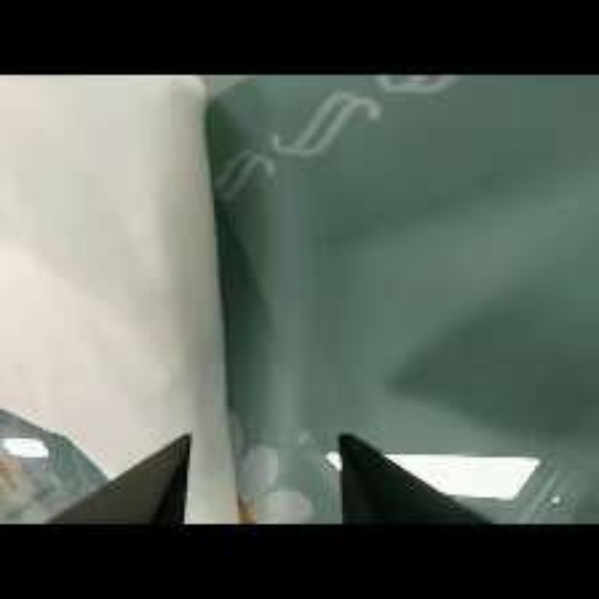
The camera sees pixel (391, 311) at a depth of 16.0 centimetres.
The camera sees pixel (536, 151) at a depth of 11.8 centimetres.
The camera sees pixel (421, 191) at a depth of 13.9 centimetres.
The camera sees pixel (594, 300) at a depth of 12.3 centimetres.
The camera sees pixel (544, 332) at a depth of 13.3 centimetres.
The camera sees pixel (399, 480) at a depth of 15.6 centimetres.
